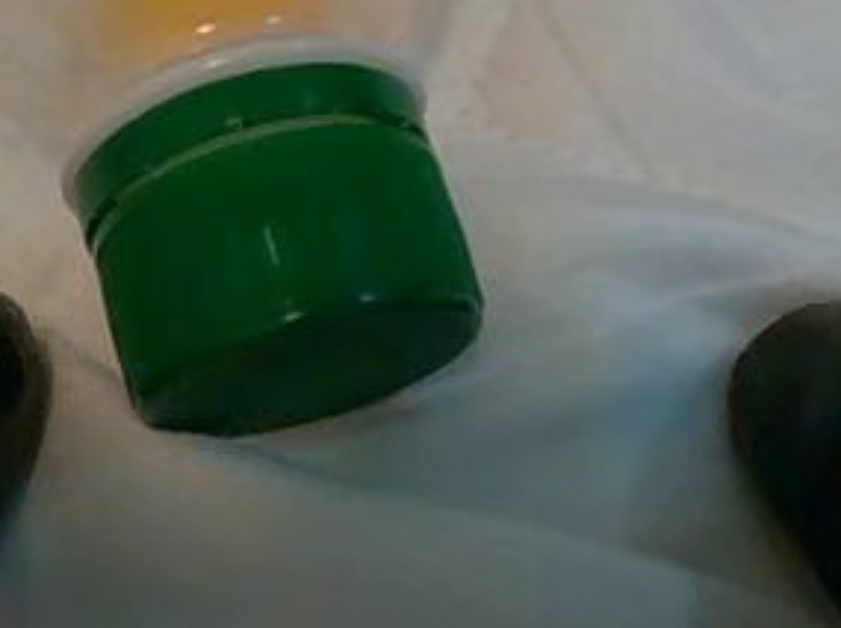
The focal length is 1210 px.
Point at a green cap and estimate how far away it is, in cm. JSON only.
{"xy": [272, 237], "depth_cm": 8.8}
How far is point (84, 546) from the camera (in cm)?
9.8
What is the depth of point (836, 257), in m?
0.10
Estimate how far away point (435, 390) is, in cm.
10.0
